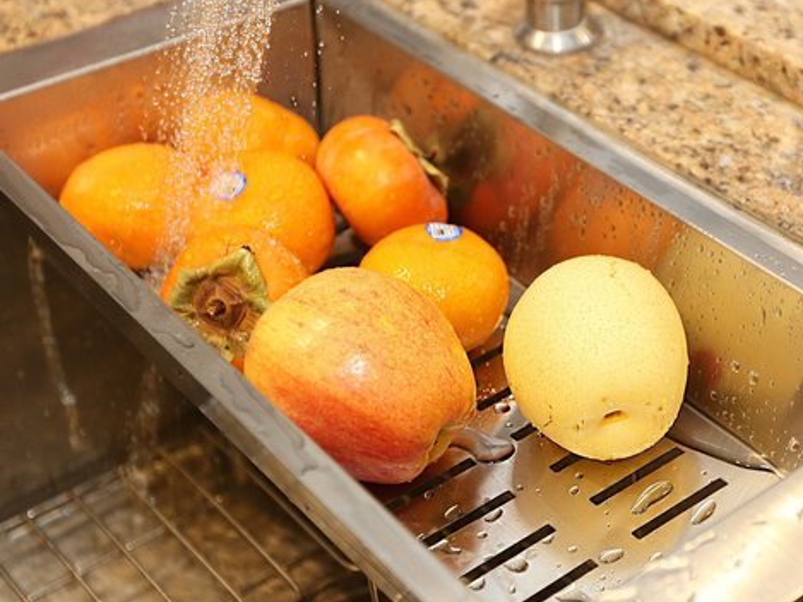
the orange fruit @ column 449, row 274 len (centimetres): 6.0
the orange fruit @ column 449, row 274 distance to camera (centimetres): 91.5
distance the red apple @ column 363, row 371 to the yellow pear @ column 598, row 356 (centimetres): 9.8
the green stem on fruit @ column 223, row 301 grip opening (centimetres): 4.2
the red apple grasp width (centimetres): 8.9
